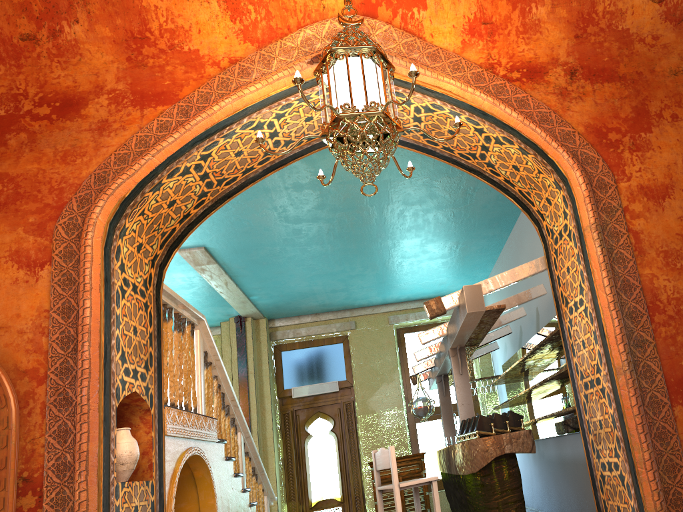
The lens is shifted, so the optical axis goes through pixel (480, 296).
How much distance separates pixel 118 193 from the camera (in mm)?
4110

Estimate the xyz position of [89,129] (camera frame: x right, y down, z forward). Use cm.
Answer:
(-293, -125, 425)

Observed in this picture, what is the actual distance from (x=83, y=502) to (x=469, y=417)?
3829 millimetres

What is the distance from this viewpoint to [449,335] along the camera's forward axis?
21.5 ft

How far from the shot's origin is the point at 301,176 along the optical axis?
21.1ft

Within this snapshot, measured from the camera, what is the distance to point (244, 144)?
4910 mm

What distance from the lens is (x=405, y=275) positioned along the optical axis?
10493mm

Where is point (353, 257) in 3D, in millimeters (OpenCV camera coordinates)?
(-2027, -628, 9140)

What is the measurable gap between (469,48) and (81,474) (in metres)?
4.22

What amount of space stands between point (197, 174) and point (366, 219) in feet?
10.4

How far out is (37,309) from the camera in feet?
12.6

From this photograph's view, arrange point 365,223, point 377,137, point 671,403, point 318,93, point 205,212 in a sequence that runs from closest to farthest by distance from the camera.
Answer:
point 377,137, point 671,403, point 318,93, point 205,212, point 365,223

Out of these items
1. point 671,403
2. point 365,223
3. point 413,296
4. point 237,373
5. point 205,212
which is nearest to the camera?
point 671,403

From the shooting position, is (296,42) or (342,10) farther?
(296,42)

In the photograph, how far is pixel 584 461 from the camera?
7.04 metres

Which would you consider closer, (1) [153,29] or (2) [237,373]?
(1) [153,29]

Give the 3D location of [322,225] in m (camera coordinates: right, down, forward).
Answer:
(-2.15, -0.98, 7.76)

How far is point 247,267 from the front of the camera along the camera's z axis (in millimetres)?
8728

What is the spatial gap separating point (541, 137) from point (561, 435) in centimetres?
441

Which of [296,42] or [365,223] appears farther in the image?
[365,223]

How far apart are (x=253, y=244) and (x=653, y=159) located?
5.61 meters

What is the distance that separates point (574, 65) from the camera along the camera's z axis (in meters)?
5.02

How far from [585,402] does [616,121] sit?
8.09 feet
